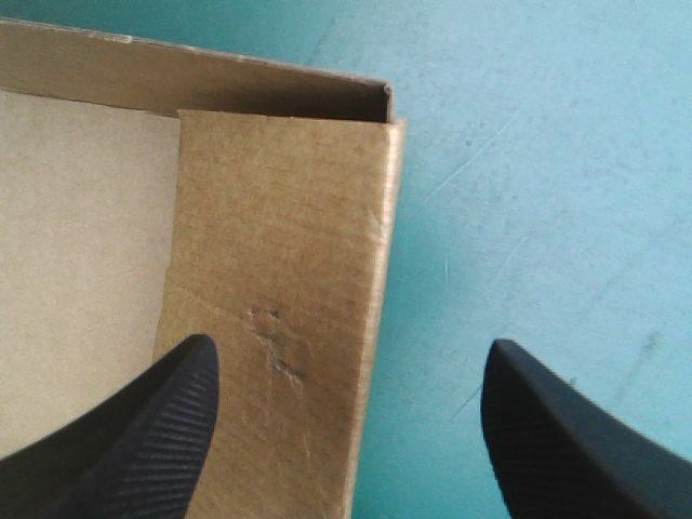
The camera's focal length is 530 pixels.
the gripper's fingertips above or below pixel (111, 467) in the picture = above
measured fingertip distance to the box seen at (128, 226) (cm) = 16.2
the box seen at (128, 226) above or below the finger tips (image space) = above
